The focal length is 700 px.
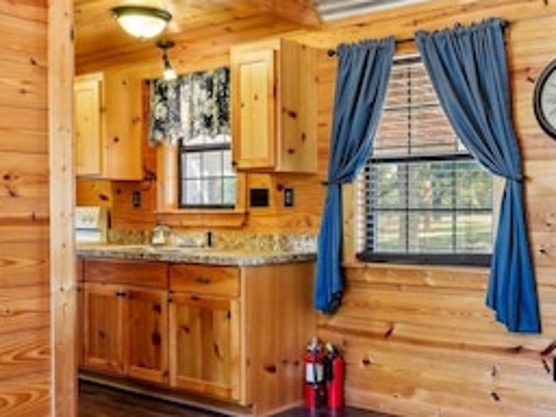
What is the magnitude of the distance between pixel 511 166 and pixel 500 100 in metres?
0.34

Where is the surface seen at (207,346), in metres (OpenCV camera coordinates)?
(-0.38, 0.79, 4.12)

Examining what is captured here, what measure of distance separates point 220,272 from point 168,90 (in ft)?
6.05

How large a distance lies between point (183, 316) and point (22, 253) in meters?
1.45

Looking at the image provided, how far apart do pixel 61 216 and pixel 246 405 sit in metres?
1.58

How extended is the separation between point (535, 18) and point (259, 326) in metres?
2.25

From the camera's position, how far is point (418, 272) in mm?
3886

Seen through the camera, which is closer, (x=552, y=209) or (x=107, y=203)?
(x=552, y=209)

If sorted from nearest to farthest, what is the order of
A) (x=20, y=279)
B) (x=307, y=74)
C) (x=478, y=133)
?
(x=20, y=279) → (x=478, y=133) → (x=307, y=74)

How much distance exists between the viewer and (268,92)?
426 centimetres

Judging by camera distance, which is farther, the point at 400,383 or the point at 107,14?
the point at 107,14

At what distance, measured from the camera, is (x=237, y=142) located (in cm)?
449

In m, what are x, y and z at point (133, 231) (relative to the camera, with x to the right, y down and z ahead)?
(-1.12, 0.18, 5.81)

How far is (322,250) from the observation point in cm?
418

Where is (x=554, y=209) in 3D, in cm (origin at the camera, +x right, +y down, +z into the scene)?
(140, 1, 337)

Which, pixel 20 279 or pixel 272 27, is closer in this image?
pixel 20 279

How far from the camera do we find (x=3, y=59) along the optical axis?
2916mm

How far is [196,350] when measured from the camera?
13.7ft

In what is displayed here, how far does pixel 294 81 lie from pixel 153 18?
892mm

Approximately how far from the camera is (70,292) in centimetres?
308

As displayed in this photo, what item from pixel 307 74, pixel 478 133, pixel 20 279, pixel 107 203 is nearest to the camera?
pixel 20 279

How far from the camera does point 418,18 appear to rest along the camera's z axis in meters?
3.88

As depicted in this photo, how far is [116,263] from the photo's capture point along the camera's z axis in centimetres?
471
